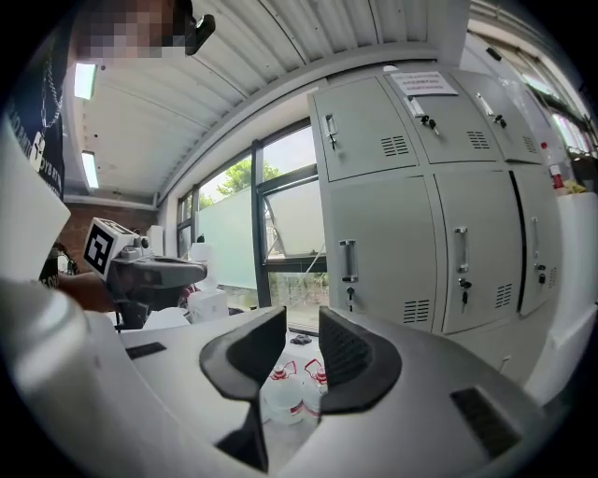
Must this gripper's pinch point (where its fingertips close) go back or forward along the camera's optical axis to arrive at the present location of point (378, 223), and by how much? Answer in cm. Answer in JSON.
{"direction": "forward", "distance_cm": 22.0}

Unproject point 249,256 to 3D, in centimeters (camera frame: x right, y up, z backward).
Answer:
(-62.0, -21.9, -161.7)

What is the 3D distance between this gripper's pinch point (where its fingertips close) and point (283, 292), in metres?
1.487

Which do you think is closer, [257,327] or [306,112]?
[257,327]

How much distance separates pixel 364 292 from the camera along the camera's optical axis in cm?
33.2

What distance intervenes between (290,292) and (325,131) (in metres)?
1.416

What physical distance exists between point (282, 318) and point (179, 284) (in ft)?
0.558

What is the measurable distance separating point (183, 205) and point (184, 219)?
370 mm

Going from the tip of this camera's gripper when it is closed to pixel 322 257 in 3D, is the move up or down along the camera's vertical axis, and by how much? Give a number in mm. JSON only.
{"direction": "down", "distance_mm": 113}

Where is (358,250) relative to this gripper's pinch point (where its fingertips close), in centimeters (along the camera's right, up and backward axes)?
(15.4, 2.0, -23.8)

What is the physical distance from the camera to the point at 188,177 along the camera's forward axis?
6.565ft

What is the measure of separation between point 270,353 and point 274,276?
1.495m

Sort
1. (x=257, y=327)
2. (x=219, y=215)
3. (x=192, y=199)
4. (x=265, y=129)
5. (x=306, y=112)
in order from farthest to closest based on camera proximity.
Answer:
(x=192, y=199), (x=219, y=215), (x=265, y=129), (x=306, y=112), (x=257, y=327)

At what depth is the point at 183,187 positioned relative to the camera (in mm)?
2254

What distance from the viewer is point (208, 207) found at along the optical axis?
207.2 cm

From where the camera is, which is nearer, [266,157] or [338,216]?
[338,216]

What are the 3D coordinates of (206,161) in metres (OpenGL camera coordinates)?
(-1.395, 1.145, -1.715)

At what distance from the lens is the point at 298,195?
4.506 ft

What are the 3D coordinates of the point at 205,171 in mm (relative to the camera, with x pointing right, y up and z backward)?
(-1593, 1111, -1953)

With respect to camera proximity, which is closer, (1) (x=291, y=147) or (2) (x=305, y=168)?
(2) (x=305, y=168)

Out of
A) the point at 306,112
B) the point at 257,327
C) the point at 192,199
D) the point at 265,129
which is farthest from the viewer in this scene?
the point at 192,199

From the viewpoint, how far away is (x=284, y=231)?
4.856ft

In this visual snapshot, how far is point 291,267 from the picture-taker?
127.4 centimetres

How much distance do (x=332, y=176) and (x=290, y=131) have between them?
1446mm

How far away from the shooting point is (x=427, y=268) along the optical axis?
0.268 m

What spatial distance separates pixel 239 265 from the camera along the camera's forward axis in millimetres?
1702

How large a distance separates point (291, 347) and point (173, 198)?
3761mm
